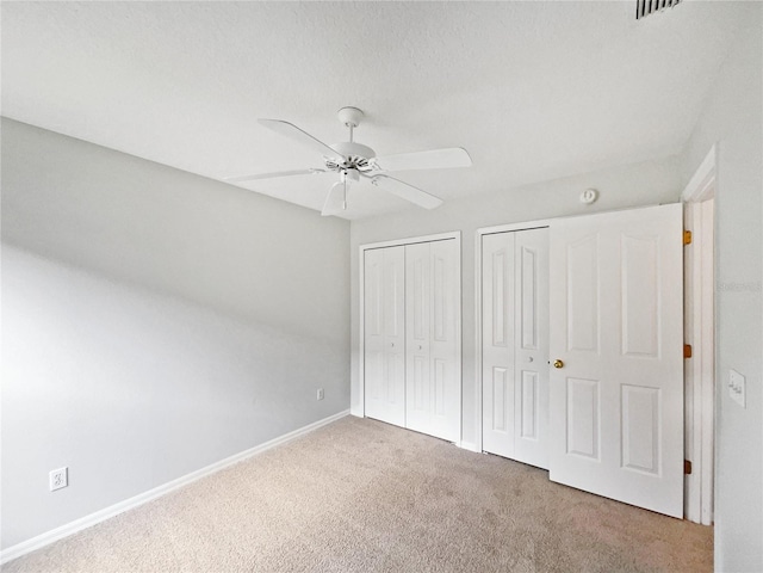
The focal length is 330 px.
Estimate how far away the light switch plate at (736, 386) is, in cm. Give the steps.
Endpoints: (736, 371), (737, 404)
Actual span ≈ 11.6 cm
Apparent span = sqrt((737 - 736)^2 + (404 - 371)^2) = 33 px
Depth = focal length * actual span / apparent span = 330 * 11.6 / 33 = 116.0 cm
